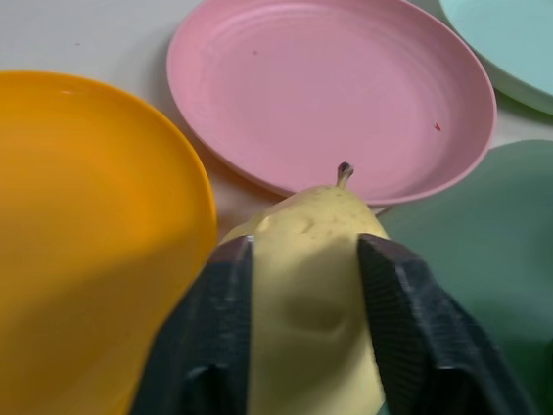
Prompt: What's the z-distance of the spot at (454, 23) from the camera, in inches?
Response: I'd say 11.5 inches.

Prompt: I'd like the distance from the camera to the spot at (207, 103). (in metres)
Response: That's 0.231 metres.

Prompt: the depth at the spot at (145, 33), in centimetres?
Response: It's 27.4 centimetres away.

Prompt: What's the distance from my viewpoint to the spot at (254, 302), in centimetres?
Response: The spot at (254, 302) sits about 10.0 centimetres away.

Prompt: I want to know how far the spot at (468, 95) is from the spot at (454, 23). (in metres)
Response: I'd say 0.088 metres.

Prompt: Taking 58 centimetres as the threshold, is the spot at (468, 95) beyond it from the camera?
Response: No.

